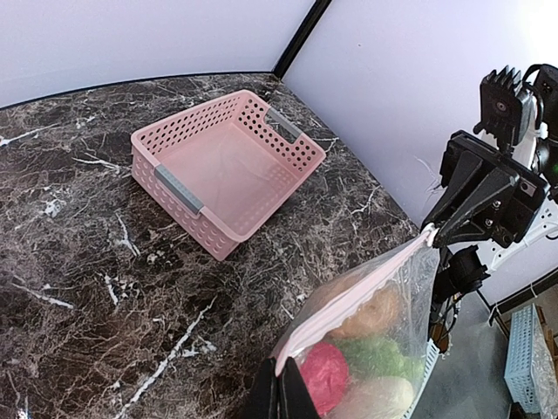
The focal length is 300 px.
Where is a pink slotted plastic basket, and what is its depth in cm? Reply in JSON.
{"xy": [214, 165], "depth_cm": 51.3}
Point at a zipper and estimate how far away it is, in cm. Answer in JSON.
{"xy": [343, 305], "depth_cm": 11.2}
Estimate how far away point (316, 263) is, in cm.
49.6
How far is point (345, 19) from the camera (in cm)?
72.8
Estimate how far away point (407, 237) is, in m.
0.685
